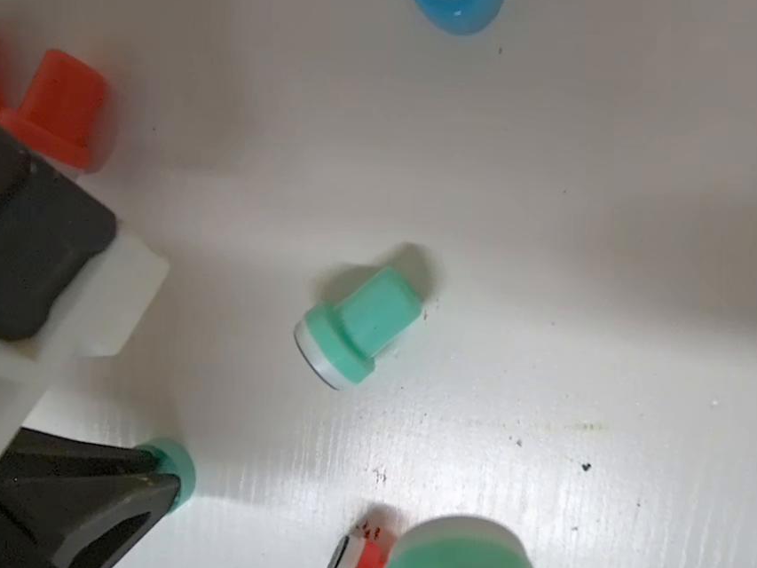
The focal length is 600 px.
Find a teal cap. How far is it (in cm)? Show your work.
Location: (346, 331)
Edge pixels: (310, 365), (411, 287)
Span in the image = sqrt((411 - 310)^2 + (365 - 287)^2) = 128 px
True span ≈ 3.7 cm
Distance = focal length * true span / span in the image = 600 * 3.7 / 128 = 17.3 cm
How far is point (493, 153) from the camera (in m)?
0.180
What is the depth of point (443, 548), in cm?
10.0
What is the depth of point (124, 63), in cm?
19.9
